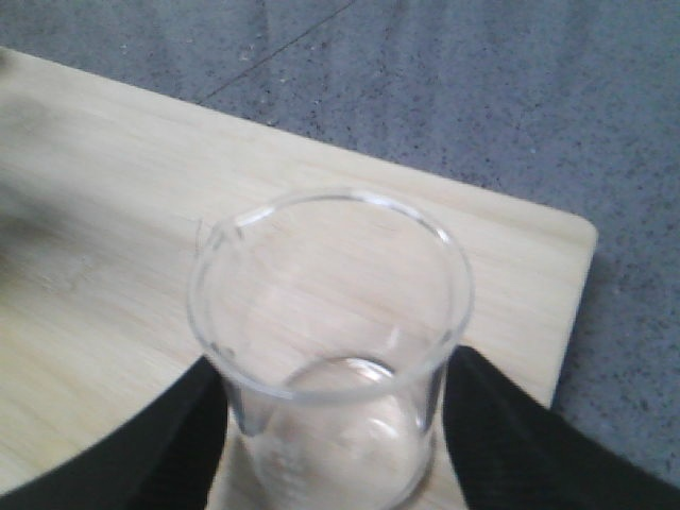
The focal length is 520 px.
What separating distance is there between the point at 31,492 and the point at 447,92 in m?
0.284

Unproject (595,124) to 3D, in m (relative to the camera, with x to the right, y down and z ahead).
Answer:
(0.132, -0.063, 0.275)

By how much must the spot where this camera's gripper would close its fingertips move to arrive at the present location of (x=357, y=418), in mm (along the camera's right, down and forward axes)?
(3, 11, 12)

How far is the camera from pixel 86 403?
140 millimetres

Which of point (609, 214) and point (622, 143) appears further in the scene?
point (622, 143)

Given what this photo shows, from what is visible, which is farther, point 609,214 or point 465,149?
point 465,149

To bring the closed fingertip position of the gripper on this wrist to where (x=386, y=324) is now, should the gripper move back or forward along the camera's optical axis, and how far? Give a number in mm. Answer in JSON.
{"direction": "forward", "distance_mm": 43}

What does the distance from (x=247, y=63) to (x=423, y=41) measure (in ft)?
0.395

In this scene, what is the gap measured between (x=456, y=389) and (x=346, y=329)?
5.4 centimetres

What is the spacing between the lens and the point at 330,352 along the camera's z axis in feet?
0.508

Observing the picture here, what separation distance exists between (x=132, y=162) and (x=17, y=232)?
0.174 ft

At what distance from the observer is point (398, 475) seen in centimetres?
12.5

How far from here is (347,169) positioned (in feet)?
0.715

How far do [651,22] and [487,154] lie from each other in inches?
8.82

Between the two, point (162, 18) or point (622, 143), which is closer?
point (622, 143)

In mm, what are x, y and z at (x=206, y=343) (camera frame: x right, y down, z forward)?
(-27, 20, 103)

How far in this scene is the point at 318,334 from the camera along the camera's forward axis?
0.157 meters

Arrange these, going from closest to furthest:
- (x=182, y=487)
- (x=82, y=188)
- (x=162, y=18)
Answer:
1. (x=182, y=487)
2. (x=82, y=188)
3. (x=162, y=18)

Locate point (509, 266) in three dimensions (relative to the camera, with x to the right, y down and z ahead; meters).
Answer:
(0.055, 0.007, 0.175)

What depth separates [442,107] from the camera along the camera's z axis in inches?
11.43

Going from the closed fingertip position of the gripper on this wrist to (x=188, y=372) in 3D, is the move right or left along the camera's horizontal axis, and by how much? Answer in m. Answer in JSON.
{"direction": "left", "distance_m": 0.031}

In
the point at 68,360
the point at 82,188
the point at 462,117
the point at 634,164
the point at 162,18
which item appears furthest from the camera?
the point at 162,18

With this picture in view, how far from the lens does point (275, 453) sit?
125 millimetres

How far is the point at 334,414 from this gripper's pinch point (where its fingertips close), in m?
0.012

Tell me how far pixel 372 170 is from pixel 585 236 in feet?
0.279

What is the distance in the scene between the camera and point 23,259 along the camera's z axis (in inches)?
7.10

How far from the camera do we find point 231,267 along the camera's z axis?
0.394 ft
